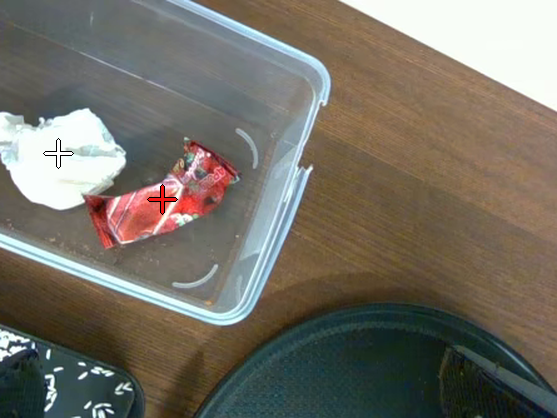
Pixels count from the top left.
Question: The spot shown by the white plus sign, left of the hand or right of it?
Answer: left

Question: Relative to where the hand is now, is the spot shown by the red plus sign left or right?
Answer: left

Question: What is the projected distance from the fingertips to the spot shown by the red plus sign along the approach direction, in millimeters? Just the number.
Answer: 198

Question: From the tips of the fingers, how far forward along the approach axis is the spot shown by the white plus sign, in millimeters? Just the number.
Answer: 213

